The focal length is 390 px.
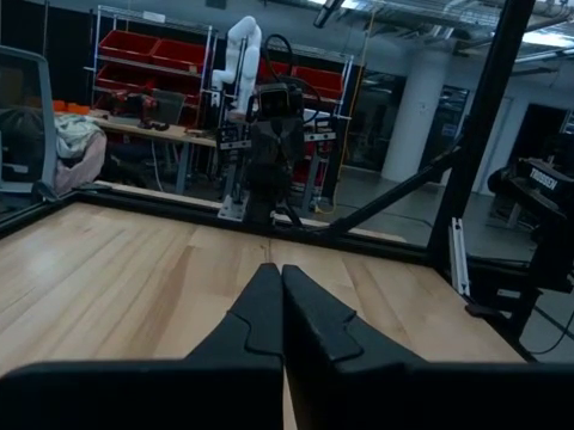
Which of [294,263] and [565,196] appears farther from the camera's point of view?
[565,196]

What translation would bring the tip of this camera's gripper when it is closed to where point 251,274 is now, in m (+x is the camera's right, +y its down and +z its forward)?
(-0.054, 0.068, 0.463)

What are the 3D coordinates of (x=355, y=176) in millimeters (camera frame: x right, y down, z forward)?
(882, -506, 5168)

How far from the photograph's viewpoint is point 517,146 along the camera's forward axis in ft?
16.955

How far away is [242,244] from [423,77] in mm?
4956

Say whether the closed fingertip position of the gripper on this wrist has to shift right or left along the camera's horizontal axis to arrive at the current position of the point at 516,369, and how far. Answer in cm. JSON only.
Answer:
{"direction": "right", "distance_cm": 2.1}

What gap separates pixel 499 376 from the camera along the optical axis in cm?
3.7

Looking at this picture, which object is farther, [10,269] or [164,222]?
[164,222]

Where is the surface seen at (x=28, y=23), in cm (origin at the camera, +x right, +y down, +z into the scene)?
(-232.6, -172.7, 327.3)

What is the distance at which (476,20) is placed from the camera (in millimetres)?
4709

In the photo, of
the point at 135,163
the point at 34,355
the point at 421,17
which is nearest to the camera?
the point at 34,355

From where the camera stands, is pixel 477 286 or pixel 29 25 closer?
pixel 477 286

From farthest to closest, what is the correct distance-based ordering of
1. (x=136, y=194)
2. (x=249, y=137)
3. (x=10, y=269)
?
(x=136, y=194), (x=249, y=137), (x=10, y=269)

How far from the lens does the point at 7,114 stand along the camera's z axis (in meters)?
1.597

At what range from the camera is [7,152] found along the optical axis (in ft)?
5.338

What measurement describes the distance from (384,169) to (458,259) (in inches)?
181.31

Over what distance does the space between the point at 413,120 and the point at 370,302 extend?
4908 millimetres

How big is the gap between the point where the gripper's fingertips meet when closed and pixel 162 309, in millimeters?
359

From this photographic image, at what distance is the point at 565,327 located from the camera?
275.5 centimetres

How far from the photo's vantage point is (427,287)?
26.82 inches

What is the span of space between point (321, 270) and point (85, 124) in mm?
1661

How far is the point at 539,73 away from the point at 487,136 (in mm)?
5240

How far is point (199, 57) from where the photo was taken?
352.7 cm

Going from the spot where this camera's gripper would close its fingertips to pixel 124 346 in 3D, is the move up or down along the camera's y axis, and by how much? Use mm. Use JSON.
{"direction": "down", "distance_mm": 105}

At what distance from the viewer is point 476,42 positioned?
16.158 ft

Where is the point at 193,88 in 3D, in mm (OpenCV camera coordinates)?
(-893, -1191, 3602)

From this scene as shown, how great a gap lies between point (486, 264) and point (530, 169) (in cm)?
26.3
